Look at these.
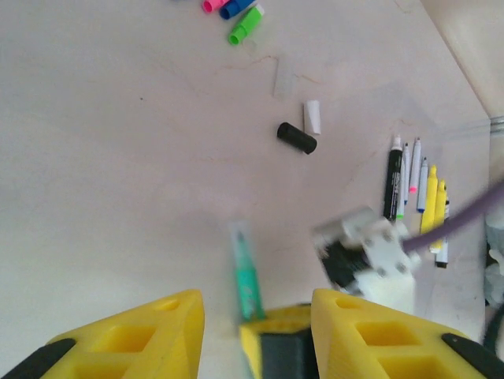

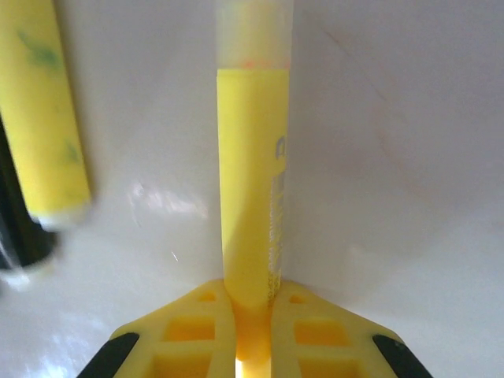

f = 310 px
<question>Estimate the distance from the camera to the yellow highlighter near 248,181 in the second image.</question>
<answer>Roughly 0.068 meters.</answer>
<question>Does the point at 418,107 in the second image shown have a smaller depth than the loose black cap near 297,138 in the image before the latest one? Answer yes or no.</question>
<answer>Yes.</answer>
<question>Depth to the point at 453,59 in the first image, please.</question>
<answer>Roughly 0.590 meters.</answer>
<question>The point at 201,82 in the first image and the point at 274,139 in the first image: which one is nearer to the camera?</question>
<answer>The point at 201,82 in the first image.</answer>
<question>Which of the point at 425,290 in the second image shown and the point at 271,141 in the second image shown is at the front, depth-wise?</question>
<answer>The point at 271,141 in the second image shown.</answer>
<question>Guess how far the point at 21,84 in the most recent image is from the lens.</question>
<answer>Roughly 0.070 meters.</answer>
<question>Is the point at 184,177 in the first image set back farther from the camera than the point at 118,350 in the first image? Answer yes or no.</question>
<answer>Yes.</answer>
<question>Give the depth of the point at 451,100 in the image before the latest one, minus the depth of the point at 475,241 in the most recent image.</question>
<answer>0.492 meters.</answer>
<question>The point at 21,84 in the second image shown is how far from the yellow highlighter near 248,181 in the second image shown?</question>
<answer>Roughly 0.057 meters.</answer>
